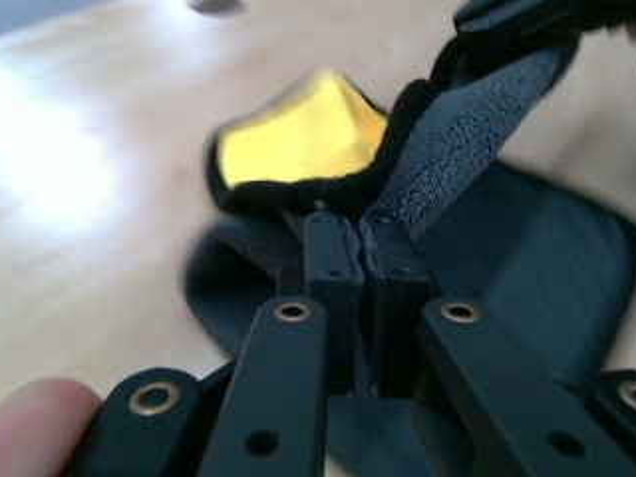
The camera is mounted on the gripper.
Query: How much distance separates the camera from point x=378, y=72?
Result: 34 cm.
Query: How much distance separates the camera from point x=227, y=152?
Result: 26 cm.
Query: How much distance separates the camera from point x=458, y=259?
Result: 22 cm.
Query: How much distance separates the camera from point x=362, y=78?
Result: 33 cm.
